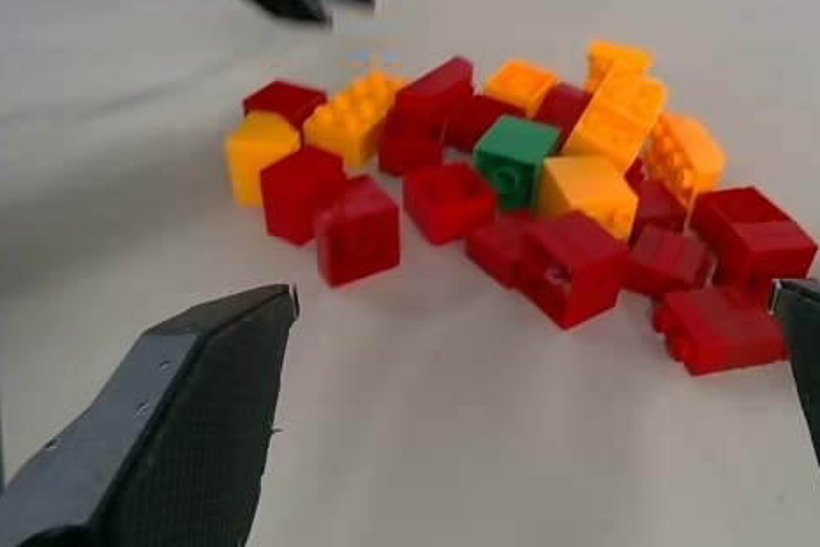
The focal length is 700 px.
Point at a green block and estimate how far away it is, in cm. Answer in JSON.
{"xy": [512, 149], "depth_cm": 31.4}
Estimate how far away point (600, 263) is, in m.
0.259
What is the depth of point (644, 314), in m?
0.279
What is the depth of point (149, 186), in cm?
32.0
